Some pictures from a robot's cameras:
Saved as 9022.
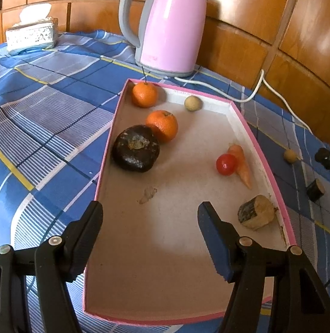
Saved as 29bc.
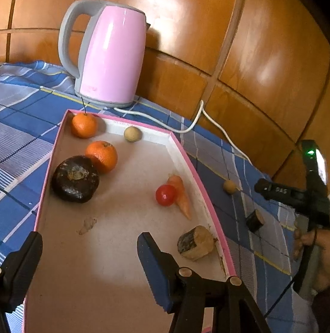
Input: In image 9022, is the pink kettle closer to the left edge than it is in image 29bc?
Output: no
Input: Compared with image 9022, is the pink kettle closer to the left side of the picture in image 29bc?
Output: yes
